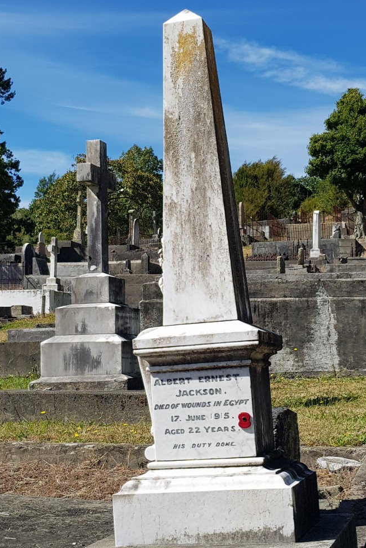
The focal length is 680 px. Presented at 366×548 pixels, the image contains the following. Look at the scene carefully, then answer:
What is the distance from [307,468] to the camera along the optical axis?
3649 millimetres

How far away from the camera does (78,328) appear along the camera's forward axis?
334 inches

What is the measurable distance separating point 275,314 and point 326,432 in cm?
361

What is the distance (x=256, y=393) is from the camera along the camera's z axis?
3.36 metres

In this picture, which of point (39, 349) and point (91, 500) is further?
point (39, 349)

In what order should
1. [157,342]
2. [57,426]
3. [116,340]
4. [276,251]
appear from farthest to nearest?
[276,251]
[116,340]
[57,426]
[157,342]

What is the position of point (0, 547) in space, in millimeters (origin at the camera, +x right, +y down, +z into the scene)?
(-961, 1446, 3593)

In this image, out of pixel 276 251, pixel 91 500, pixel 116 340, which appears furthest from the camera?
pixel 276 251

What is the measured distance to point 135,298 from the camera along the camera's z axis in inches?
645

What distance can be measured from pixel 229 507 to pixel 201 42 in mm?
2428

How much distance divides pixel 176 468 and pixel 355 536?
0.95 metres

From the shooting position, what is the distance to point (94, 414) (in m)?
6.91

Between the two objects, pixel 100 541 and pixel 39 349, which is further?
pixel 39 349

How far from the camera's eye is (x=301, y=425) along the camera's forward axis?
630 centimetres

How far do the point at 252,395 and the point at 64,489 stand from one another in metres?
2.46

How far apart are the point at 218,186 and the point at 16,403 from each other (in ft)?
14.6

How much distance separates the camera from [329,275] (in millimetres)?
14715

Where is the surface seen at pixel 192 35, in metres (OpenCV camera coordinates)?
(0.05, -1.33, 3.77)

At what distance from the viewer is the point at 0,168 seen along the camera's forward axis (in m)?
48.1

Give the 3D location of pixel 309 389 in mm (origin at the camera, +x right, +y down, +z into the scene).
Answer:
(1554, 1419, 8383)

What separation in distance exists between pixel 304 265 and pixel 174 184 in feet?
71.3

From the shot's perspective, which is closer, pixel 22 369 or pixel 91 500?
pixel 91 500

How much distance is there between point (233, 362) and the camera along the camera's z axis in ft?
10.8
